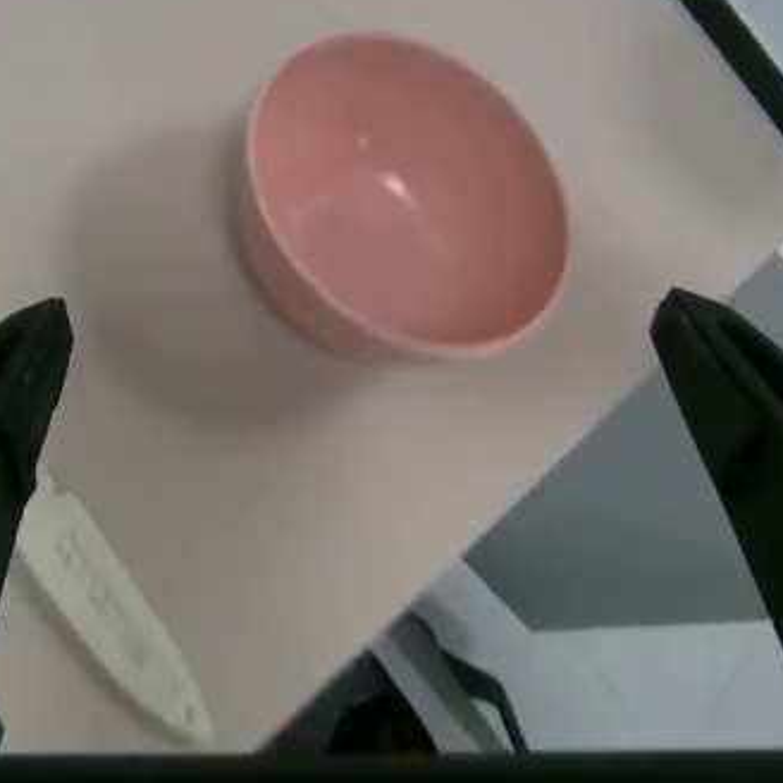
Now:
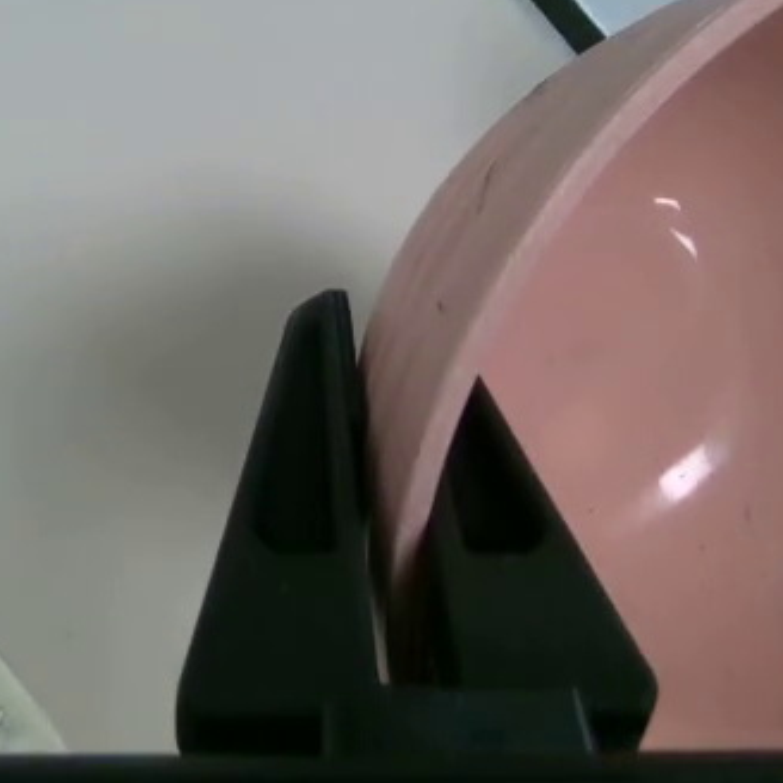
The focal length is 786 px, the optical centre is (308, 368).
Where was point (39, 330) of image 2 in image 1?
[187, 289]
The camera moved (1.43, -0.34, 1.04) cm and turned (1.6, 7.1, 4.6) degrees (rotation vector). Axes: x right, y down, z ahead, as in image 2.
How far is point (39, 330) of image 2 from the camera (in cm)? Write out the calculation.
Match in image 1: (187, 289)
Lens distortion: small
With the camera's turn undone = (187, 289) rotated by (-1.6, -7.1, -4.6) degrees = (80, 323)
Disparity in x = 80 - 39 = 41 px
Pixels from centre = 80 - 308 = -228 px
Depth = (focal length × move right - pixels from centre × move ahead) / disparity = (786 × 1.43 - (-228) × 1.04) / 41 = (1123.98 - (-237.12)) / 41 = 1361.1 / 41 = 33.2 cm
